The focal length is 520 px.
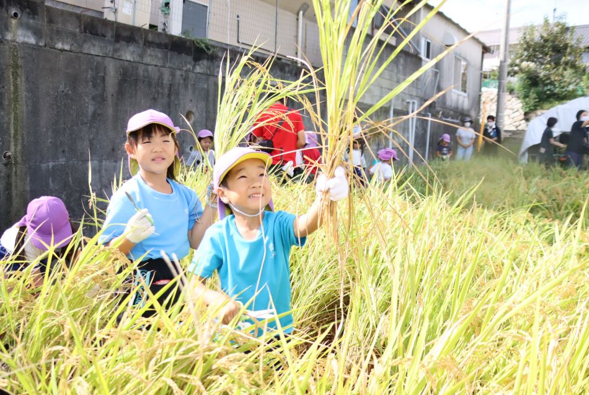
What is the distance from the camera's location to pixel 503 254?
2.59m

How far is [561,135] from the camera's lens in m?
8.49

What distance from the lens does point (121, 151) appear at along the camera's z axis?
5.55 meters

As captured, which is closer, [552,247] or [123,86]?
[552,247]

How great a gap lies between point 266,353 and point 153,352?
25 cm

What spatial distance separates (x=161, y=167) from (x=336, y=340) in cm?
138

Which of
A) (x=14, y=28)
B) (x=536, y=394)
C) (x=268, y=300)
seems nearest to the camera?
(x=536, y=394)

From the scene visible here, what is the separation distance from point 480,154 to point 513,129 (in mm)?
18361

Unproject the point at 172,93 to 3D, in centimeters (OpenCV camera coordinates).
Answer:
(-144, -122, 618)

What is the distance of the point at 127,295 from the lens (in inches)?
71.4

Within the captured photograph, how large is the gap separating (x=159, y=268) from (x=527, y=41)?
24.2 metres

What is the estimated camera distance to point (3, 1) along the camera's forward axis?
436 cm

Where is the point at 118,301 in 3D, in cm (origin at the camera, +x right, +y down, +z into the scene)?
(-50, 30, 150)

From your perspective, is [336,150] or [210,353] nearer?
[210,353]

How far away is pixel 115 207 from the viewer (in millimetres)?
2168

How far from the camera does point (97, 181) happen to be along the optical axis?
214 inches

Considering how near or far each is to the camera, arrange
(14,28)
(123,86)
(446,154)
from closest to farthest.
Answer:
(14,28) → (123,86) → (446,154)

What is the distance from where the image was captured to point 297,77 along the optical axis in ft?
27.6

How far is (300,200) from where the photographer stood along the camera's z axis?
3535 mm

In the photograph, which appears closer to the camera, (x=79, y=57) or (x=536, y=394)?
(x=536, y=394)

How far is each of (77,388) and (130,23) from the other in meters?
6.13

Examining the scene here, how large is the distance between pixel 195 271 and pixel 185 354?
679mm

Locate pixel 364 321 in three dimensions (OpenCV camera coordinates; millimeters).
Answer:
(236, 419, 1774)
